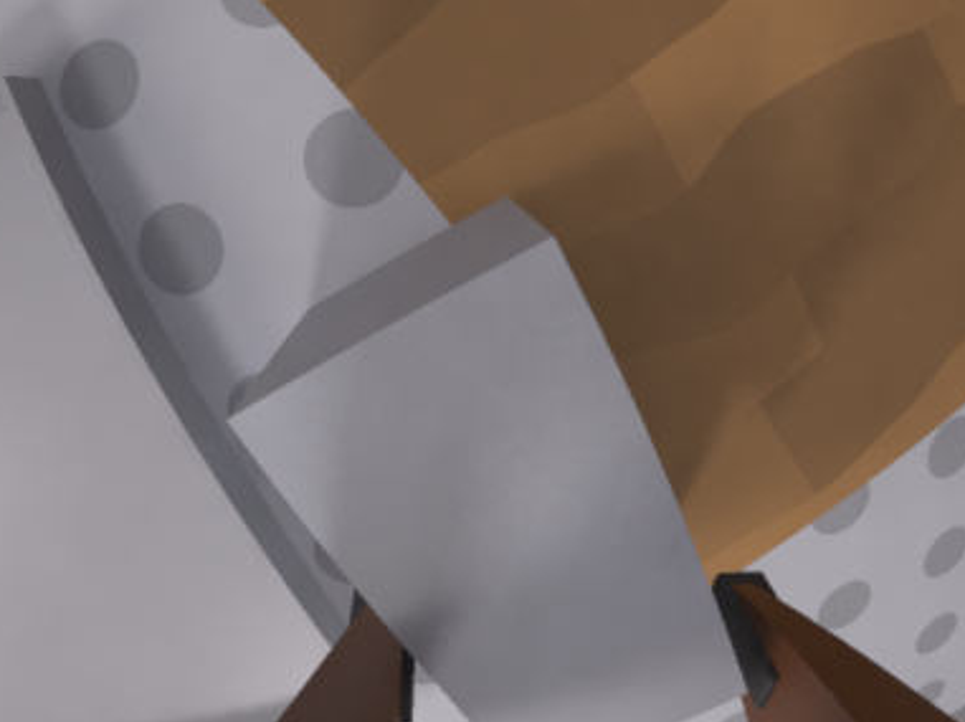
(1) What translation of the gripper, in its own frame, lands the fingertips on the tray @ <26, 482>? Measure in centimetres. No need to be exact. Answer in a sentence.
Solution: Seen from the gripper's frame, the fingertips reach the tray by moving 11 centimetres to the left, 1 centimetre up and 2 centimetres forward.
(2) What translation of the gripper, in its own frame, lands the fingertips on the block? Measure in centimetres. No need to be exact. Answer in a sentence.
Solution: Seen from the gripper's frame, the fingertips reach the block by moving 2 centimetres to the left, 3 centimetres up and 2 centimetres back.
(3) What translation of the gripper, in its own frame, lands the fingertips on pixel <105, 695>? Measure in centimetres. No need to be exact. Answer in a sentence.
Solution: Seen from the gripper's frame, the fingertips reach pixel <105, 695> by moving 11 centimetres to the left, 6 centimetres down and 2 centimetres forward.
